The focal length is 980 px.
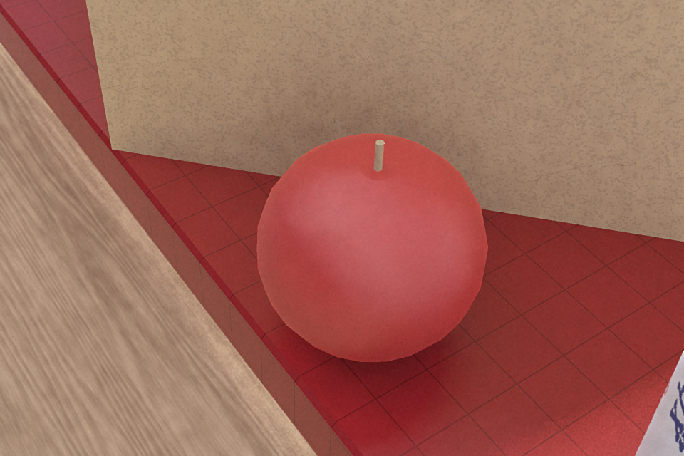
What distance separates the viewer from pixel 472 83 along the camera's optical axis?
13.45 inches

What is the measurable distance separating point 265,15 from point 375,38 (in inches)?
1.53

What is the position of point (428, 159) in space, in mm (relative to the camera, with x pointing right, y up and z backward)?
(27, 21, -304)

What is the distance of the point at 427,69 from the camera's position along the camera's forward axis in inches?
13.43

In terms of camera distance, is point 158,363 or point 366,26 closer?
point 366,26

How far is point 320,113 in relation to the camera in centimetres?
36.5

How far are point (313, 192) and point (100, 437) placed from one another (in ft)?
3.04

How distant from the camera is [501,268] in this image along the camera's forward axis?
1.183ft

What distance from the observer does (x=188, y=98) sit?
37.2cm

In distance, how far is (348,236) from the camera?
283mm

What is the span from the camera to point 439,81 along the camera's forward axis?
0.34m

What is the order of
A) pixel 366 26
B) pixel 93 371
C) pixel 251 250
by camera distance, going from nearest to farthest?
pixel 366 26 → pixel 251 250 → pixel 93 371

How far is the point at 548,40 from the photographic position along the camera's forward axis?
324 mm

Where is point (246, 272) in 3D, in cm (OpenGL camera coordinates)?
(-3.4, -1.6, -35.5)

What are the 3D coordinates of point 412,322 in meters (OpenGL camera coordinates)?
(0.021, -0.028, -0.291)

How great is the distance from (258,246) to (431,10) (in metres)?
0.10

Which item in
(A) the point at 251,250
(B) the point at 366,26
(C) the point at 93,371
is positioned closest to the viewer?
(B) the point at 366,26

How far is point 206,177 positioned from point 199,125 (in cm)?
2.2

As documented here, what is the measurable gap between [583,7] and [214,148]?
0.501 ft

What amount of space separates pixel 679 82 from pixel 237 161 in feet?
0.55

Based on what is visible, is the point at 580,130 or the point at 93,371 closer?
the point at 580,130

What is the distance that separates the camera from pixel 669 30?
1.026 ft

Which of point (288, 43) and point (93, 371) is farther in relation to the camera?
point (93, 371)
